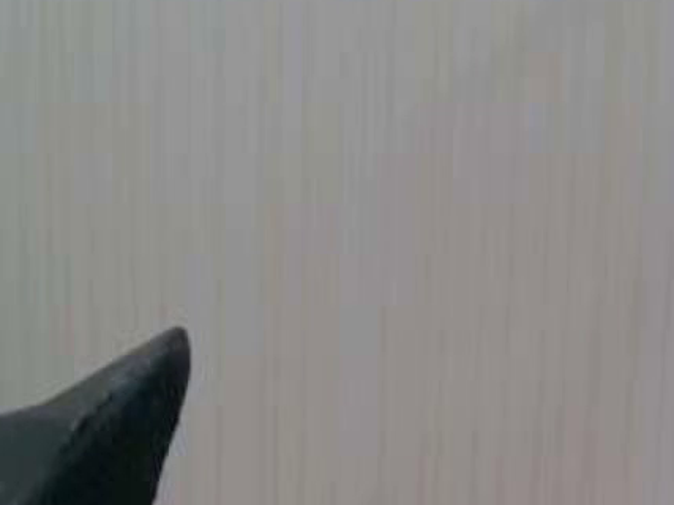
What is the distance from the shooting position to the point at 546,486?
0.817m

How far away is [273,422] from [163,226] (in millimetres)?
199

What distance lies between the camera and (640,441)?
788 mm

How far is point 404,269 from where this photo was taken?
823mm

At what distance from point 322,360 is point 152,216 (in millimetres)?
216

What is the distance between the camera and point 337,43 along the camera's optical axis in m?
0.809

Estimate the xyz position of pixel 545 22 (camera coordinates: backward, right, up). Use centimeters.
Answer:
(-76.1, 20.9, 17.3)

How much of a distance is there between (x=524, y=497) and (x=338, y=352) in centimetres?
23.8

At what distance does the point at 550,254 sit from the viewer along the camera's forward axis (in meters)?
0.788

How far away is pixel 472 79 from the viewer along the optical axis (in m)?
0.784

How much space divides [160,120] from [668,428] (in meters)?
0.595

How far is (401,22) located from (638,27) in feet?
0.778

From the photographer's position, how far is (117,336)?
2.959ft

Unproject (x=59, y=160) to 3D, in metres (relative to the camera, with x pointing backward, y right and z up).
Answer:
(-0.885, -0.292, 0.072)

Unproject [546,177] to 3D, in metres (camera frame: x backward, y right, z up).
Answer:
(-0.780, 0.217, 0.058)

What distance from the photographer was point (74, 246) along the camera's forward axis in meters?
0.892

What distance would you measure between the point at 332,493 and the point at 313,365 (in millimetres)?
113

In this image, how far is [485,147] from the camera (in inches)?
31.10
